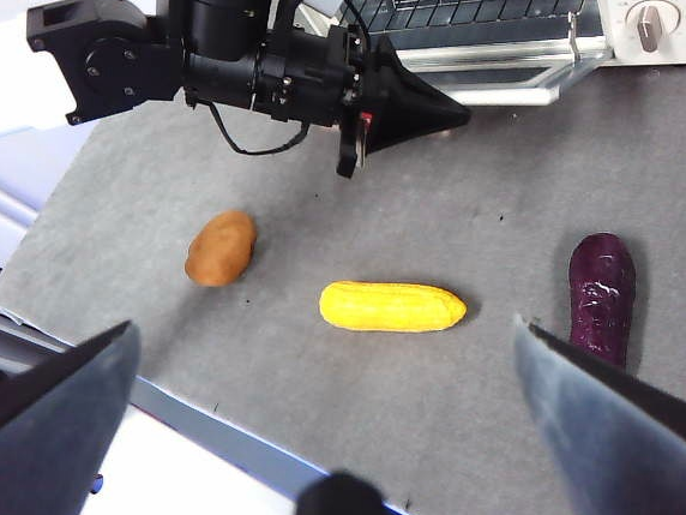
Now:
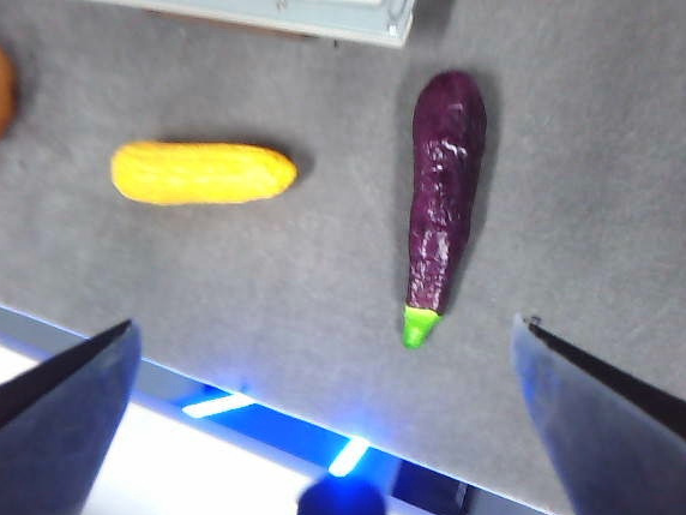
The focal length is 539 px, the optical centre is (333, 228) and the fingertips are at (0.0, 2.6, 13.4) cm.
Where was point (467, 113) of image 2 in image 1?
[617, 262]
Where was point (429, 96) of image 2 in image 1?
[583, 249]
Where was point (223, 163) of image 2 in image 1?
[408, 297]
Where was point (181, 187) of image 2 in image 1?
[373, 314]
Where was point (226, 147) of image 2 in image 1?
[411, 285]
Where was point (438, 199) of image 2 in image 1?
[594, 329]
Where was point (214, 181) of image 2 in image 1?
[399, 310]
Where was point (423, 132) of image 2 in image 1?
[578, 275]
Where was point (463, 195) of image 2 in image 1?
[617, 329]
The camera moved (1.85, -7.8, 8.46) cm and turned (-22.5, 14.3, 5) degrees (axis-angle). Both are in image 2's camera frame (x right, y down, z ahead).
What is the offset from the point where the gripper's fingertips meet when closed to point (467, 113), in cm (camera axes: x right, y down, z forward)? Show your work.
Match in image 1: (617, 262)
Lens distortion: small
Without the rotation = (617, 262) rotated by (22.5, -14.3, -5) degrees = (465, 31)
Shift in y = 31 - 113 = -82 px
Pixels from centre = 31 - 228 = -197 px
Depth = (focal length * move down - pixels from centre * move ahead) / shift = (539 * (-7.8) - (-197) * 8.46) / (-82) = (-4204.2 - (-1666.62)) / (-82) = -2537.58 / (-82) = 30.9 cm
Right of the camera = (x - centre x) * depth / focal length = (467 - 333) * 30.9 / 539 = 7.7 cm
Down from the camera = (y - centre y) * depth / focal length = (113 - 228) * 30.9 / 539 = -6.6 cm
Offset = (right, down, depth) - fingertips = (7.7, -6.6, 30.9) - (0.0, 2.6, 13.4) = (7.7, -9.2, 17.5) cm
Between the fingers? no
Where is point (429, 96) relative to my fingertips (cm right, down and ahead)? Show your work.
Match in image 1: (583, 249)
Lens distortion: small
Without the rotation = (583, 249) rotated by (22.5, -14.3, -5) degrees = (435, 19)
Shift in y = 19 - 96 = -77 px
Pixels from centre = 19 - 228 = -209 px
Depth = (focal length * move down - pixels from centre * move ahead) / shift = (539 * (-7.8) - (-209) * 8.46) / (-77) = (-4204.2 - (-1768.14)) / (-77) = -2436.06 / (-77) = 31.6 cm
Right of the camera = (x - centre x) * depth / focal length = (429 - 333) * 31.6 / 539 = 5.6 cm
Down from the camera = (y - centre y) * depth / focal length = (96 - 228) * 31.6 / 539 = -7.7 cm
Offset = (right, down, depth) - fingertips = (5.6, -7.7, 31.6) - (0.0, 2.6, 13.4) = (5.6, -10.3, 18.2) cm
Between the fingers? no
